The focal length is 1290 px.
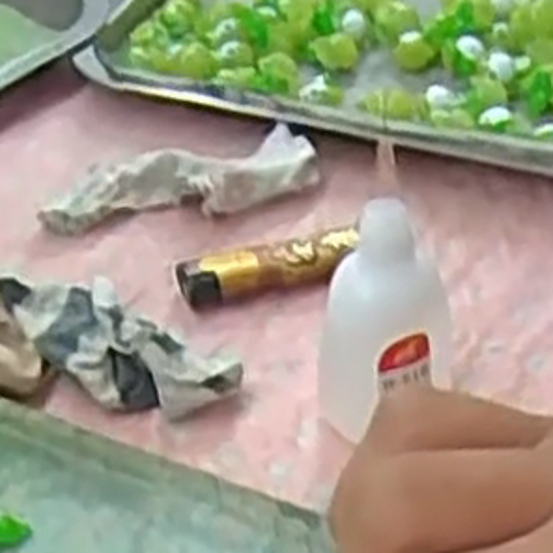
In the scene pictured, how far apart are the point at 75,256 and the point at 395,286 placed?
15.0 centimetres

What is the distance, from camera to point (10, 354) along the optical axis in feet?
1.40

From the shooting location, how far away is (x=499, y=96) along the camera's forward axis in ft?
1.85

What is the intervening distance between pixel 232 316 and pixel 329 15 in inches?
7.20

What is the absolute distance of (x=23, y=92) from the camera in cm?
55.5

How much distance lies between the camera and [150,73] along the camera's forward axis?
1.846 ft

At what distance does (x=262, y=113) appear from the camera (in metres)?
0.54

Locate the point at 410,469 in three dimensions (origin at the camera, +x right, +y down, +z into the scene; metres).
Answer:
(0.021, 0.031, 0.213)

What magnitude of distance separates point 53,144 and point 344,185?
12.7 centimetres

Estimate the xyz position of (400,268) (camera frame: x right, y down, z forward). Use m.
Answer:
(0.037, -0.003, 0.395)

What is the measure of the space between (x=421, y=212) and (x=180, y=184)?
0.10 metres

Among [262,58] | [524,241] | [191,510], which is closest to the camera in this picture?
[191,510]

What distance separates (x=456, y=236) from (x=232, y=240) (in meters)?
0.09

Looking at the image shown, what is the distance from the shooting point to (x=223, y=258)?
47.2cm

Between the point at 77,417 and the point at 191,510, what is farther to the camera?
the point at 77,417

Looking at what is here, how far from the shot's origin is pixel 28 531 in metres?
0.38

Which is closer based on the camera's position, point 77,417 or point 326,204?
point 77,417

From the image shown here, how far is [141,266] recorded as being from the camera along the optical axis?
1.610ft

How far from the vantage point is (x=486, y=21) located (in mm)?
588

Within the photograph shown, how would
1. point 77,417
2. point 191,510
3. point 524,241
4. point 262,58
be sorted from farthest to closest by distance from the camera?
1. point 262,58
2. point 524,241
3. point 77,417
4. point 191,510

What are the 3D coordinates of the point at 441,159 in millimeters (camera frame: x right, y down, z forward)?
(66, -47, 531)

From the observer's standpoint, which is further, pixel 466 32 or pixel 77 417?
pixel 466 32

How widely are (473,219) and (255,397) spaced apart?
0.426 feet
